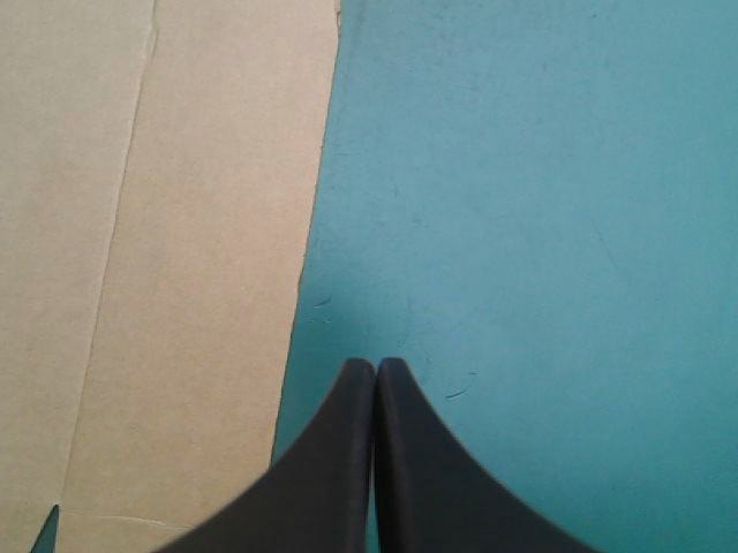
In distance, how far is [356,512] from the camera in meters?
0.067

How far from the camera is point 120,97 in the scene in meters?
0.300

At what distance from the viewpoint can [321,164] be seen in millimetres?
310

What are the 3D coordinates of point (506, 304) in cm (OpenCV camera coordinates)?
(7.7, 3.0, 31.3)

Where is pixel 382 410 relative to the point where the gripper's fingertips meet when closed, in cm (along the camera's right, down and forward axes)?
(0.1, -0.5, -2.6)

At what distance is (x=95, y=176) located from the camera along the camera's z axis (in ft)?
0.967

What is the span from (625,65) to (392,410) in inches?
12.13

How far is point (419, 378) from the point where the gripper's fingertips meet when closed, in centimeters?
18.9

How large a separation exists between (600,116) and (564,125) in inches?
0.86

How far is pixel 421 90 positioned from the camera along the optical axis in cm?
31.9

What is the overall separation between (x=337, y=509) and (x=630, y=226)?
0.989ft

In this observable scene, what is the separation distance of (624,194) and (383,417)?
27.8 cm

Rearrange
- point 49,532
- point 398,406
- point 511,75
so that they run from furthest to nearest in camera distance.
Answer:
point 511,75, point 49,532, point 398,406

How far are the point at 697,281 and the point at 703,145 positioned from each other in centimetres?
7.9

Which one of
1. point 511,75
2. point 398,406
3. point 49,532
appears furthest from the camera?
point 511,75

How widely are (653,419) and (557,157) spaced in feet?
0.506

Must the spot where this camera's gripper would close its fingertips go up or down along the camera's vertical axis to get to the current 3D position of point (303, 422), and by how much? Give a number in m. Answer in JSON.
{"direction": "down", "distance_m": 0.058}

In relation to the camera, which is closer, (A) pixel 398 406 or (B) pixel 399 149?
(A) pixel 398 406

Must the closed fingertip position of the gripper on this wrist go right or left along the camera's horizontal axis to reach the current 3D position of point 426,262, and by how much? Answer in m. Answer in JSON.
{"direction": "right", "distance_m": 0.031}

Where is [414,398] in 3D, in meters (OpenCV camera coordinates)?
(0.008, 0.026, 0.100)

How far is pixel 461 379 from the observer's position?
30.8cm

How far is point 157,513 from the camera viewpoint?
0.937 feet

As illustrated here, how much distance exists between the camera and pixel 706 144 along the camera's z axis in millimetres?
332

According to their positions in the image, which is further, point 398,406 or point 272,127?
point 272,127

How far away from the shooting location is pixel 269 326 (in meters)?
0.299

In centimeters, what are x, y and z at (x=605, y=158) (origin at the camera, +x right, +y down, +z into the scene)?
(13.6, -5.2, 32.6)

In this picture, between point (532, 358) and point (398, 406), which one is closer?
point (398, 406)
